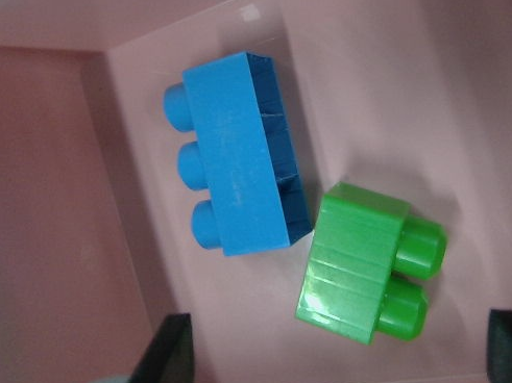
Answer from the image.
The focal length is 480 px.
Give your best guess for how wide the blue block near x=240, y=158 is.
6 cm

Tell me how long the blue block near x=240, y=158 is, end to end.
9 cm

